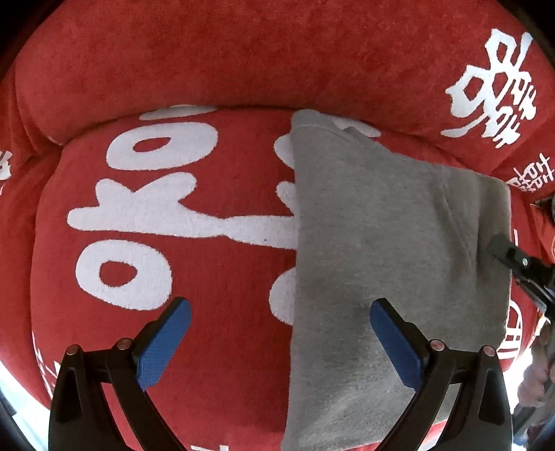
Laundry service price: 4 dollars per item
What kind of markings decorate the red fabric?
The red fabric has bold white shapes, including ovals and branching figures.
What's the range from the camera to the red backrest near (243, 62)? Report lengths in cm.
13.3 cm
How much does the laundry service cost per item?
The laundry service costs 4 dollars per item.
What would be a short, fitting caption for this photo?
Grey cloth on a patterned couch
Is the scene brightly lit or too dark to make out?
Brightly lit
